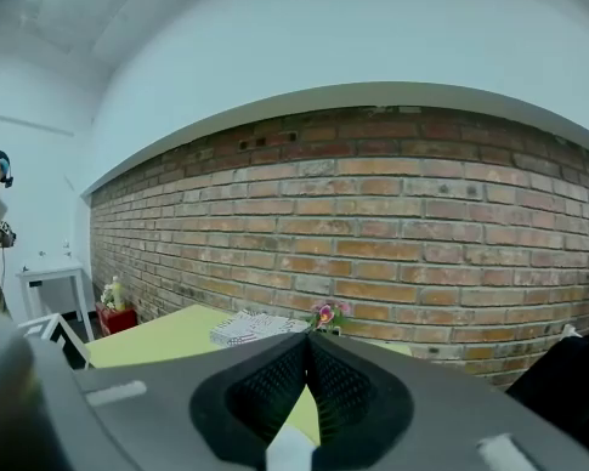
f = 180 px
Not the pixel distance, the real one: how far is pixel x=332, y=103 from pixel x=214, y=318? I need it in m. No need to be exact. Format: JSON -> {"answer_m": 0.78}
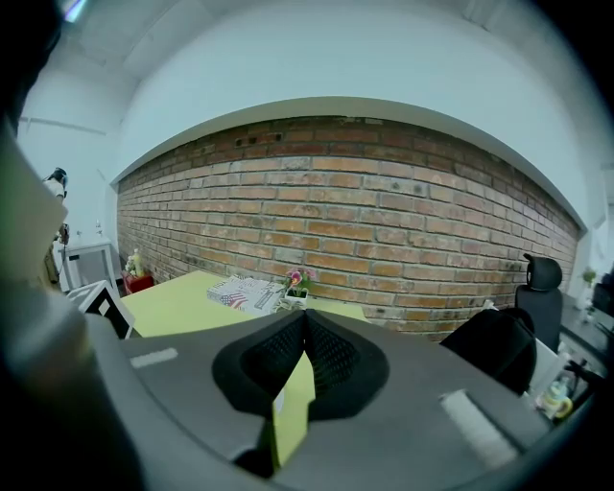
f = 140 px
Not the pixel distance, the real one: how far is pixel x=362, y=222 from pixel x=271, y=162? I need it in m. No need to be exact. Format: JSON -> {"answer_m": 0.41}
